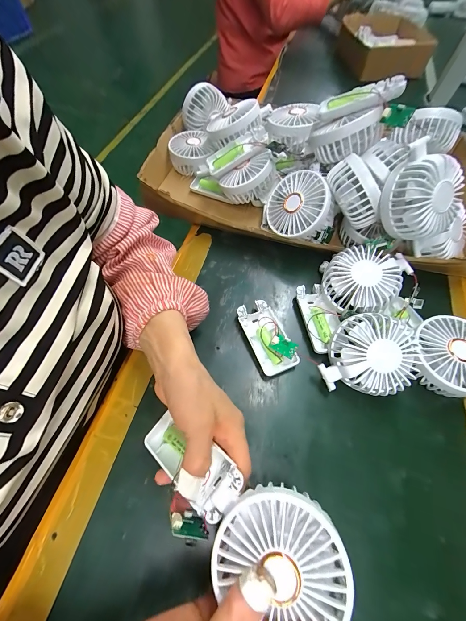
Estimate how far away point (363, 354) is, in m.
0.266
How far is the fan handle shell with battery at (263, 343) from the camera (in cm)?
32.1
